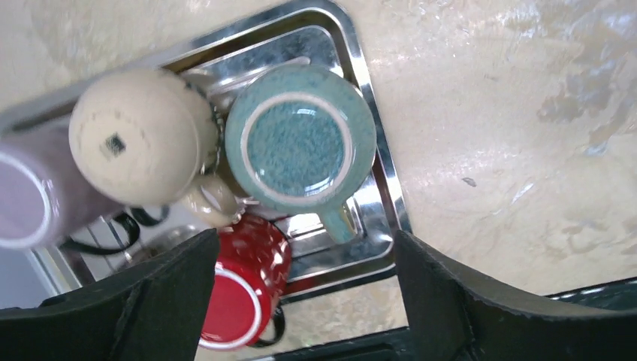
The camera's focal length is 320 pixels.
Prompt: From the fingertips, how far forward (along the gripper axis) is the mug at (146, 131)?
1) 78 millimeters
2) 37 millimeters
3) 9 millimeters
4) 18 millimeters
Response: 1) 78 millimeters

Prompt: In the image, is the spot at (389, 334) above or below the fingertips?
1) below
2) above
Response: 1) below

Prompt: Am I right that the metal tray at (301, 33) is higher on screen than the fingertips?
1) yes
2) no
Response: 1) yes

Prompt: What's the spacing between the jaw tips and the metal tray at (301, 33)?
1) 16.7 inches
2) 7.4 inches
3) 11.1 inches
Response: 2) 7.4 inches

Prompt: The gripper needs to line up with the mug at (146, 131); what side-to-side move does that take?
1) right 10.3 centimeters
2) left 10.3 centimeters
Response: 2) left 10.3 centimeters

